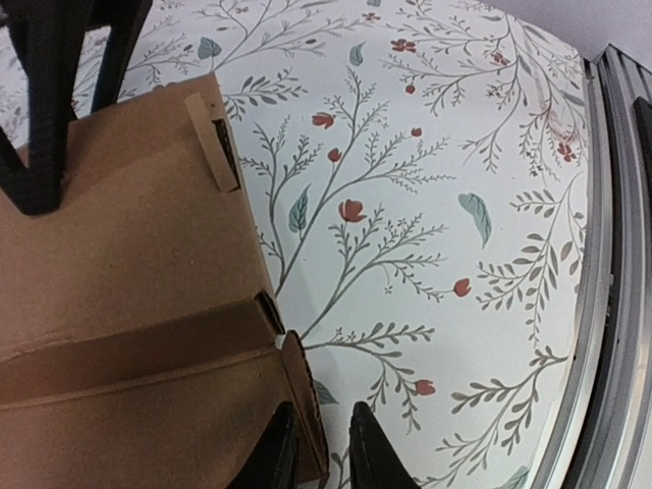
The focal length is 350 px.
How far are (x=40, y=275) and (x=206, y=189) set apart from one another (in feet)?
0.185

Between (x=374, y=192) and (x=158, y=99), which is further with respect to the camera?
(x=374, y=192)

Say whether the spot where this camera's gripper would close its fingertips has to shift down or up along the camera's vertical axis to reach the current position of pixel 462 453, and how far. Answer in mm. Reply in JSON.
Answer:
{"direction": "down", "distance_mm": 27}

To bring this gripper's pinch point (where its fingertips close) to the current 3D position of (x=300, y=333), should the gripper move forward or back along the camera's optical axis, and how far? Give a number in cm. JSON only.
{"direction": "forward", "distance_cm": 3.3}

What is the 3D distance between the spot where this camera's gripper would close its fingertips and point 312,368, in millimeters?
28

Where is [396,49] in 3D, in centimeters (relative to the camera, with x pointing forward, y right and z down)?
(20.9, 5.0, -12.9)

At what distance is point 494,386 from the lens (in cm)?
11.6

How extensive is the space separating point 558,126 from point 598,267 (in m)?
0.094

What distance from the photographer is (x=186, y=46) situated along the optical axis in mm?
210

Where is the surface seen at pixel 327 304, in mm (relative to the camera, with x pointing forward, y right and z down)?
(131, 2, 25)

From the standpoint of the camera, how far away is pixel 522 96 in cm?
19.5

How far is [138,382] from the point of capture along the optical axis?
0.353 ft

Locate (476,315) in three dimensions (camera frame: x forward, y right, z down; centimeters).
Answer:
(12.9, 6.2, 3.1)

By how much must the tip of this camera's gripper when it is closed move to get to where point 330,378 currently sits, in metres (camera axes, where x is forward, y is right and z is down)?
(0.026, 0.002, -0.002)

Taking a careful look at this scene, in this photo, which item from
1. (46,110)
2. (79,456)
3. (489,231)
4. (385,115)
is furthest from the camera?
(385,115)

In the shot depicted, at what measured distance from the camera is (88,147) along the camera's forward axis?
9.8cm

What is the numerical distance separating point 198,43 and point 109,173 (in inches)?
6.72

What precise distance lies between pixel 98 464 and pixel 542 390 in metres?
0.179

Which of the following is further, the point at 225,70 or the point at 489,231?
the point at 225,70

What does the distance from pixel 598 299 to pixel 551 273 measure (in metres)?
0.052

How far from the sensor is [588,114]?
0.637 feet

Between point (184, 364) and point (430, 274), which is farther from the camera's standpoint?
point (430, 274)

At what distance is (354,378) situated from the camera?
0.388ft

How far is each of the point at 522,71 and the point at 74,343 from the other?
295 mm

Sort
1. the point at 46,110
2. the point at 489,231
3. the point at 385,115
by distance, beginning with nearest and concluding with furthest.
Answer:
the point at 46,110 < the point at 489,231 < the point at 385,115

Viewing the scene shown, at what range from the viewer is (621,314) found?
0.474 feet

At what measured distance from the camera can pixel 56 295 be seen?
7.4 cm
